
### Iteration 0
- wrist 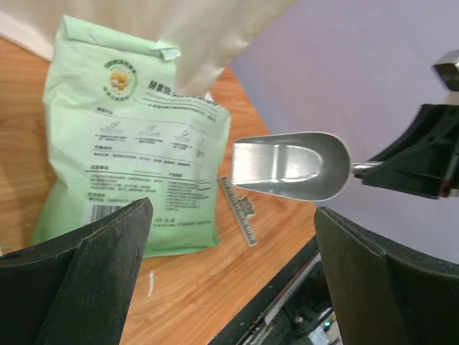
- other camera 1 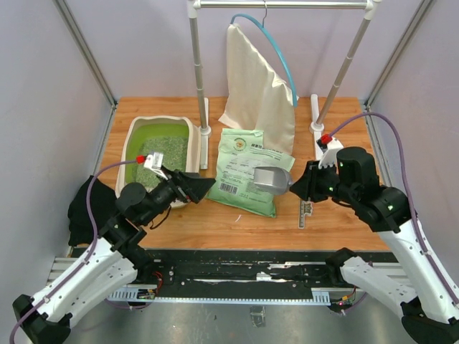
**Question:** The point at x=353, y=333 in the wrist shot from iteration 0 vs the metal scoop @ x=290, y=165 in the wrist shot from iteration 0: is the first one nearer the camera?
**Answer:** Yes.


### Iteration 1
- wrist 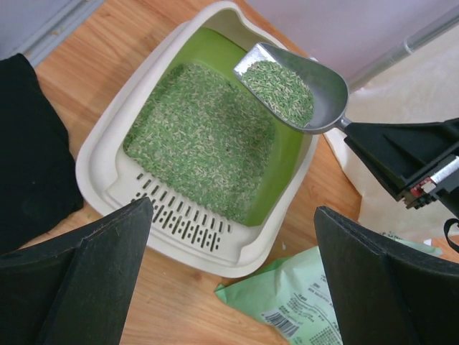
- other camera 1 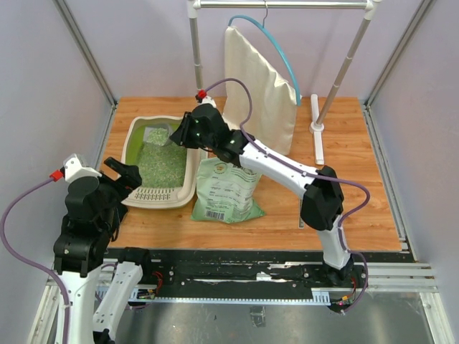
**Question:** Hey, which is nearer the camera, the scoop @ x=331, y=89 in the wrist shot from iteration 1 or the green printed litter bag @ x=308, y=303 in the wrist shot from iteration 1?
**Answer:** scoop

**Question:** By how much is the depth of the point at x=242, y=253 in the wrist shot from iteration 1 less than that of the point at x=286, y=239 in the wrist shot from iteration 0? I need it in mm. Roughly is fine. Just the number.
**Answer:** 270

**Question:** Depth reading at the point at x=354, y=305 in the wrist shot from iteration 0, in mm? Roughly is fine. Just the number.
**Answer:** 98

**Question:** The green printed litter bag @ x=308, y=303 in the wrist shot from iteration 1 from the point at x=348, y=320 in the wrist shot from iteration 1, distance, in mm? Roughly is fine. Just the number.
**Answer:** 317

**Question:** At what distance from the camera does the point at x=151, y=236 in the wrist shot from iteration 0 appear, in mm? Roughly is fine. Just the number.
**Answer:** 351

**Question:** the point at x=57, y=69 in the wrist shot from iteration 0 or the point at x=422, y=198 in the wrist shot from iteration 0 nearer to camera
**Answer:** point at x=57, y=69 in the wrist shot from iteration 0

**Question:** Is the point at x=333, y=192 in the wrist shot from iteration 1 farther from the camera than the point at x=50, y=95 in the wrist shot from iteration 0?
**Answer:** Yes.

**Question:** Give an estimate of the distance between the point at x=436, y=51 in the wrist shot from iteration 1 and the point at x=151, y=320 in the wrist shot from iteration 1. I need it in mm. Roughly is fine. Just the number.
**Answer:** 630

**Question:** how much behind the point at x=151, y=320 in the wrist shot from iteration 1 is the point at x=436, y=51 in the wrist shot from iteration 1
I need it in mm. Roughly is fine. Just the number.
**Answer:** 108

